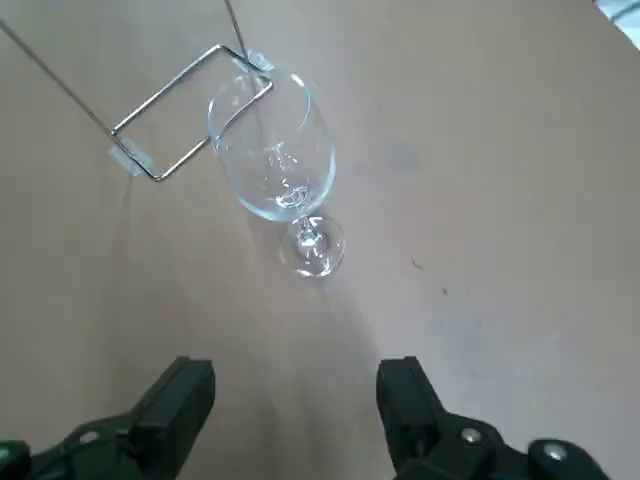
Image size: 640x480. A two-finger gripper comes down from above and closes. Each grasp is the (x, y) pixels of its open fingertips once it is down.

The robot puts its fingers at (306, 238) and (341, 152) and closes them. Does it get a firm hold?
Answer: No

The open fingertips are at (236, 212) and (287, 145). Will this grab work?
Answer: Yes

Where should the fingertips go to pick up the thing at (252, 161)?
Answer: [[236, 221], [293, 142]]

